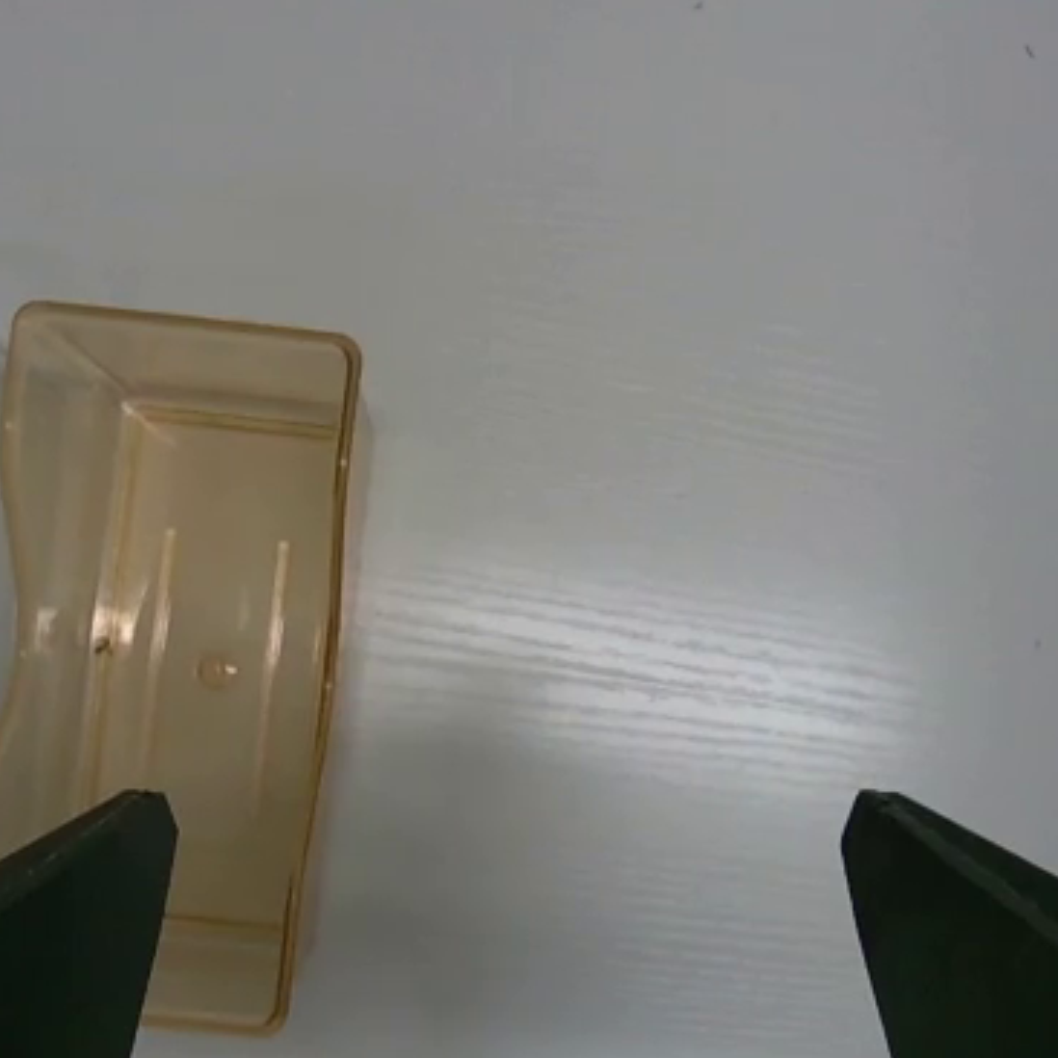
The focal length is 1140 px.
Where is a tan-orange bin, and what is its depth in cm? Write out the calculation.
Position in the image: (174, 666)
Opposite edges: (14, 646), (335, 692)
Size in pixels = sqrt((335 - 14)^2 + (692 - 646)^2) = 324 px
Actual size: about 8.3 cm
Depth = focal length * actual size / size in pixels = 1140 * 8.3 / 324 = 29.2 cm
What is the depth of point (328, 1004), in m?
0.312
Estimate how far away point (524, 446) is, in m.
0.322
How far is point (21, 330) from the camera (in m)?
0.254
